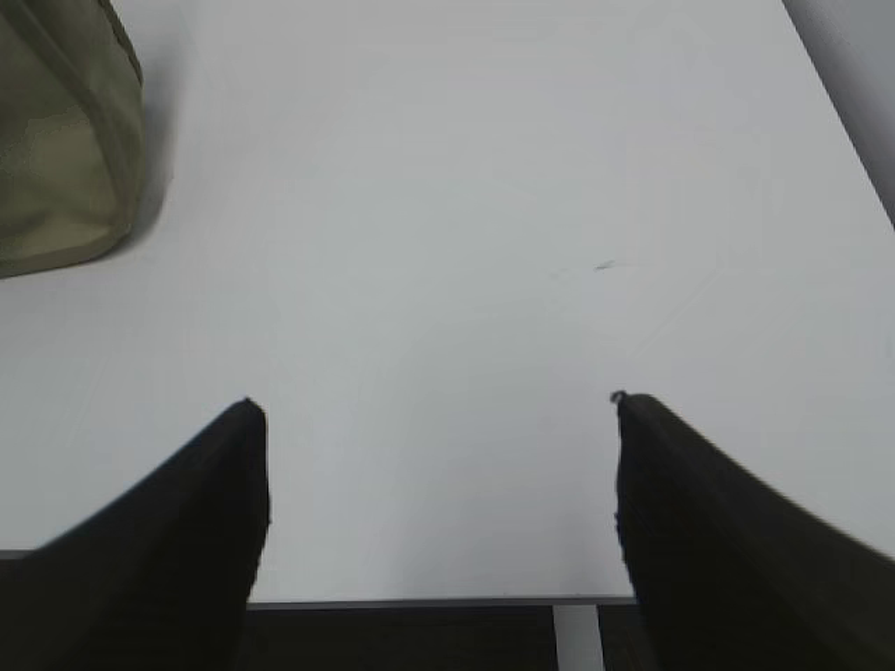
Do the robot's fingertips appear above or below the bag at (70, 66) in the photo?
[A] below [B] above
[A] below

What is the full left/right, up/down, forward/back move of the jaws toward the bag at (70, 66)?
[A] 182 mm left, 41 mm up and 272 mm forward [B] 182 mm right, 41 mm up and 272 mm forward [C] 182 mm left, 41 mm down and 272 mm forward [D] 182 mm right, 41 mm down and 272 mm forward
[A] 182 mm left, 41 mm up and 272 mm forward

